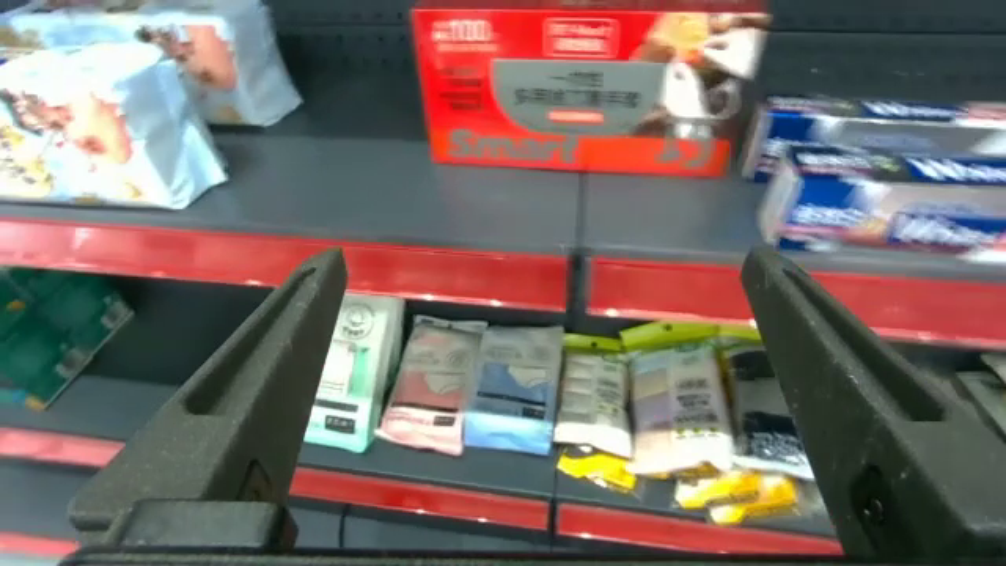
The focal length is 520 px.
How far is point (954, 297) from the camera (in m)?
0.325
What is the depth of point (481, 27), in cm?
36.6
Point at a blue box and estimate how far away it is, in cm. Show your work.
Pixel: (854, 198)
Edges: (881, 245), (887, 154)
Size in the image = sqrt((887 - 881)^2 + (245 - 154)^2) = 91 px
True size ≈ 5.7 cm
Depth = focal length * true size / size in the image = 520 * 5.7 / 91 = 32.6 cm
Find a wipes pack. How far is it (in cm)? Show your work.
Pixel: (511, 401)
Edges: (506, 448), (521, 327)
Size in the image = sqrt((521 - 506)^2 + (448 - 327)^2) = 122 px
True size ≈ 18.0 cm
Depth = focal length * true size / size in the image = 520 * 18.0 / 122 = 76.7 cm
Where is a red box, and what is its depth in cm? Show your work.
Pixel: (577, 85)
Edges: (422, 88), (742, 88)
Size in the image = 742 - 422 = 320 px
True size ≈ 23.4 cm
Depth = focal length * true size / size in the image = 520 * 23.4 / 320 = 38.0 cm
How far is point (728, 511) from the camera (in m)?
0.606
